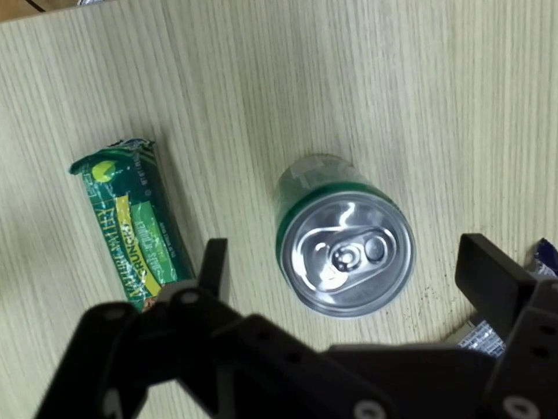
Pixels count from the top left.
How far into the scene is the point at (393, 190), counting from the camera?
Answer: 27 centimeters.
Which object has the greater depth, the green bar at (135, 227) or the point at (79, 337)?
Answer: The green bar at (135, 227).
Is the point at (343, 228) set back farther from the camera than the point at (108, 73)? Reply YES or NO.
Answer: NO.
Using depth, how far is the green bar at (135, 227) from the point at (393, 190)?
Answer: 16 centimeters.
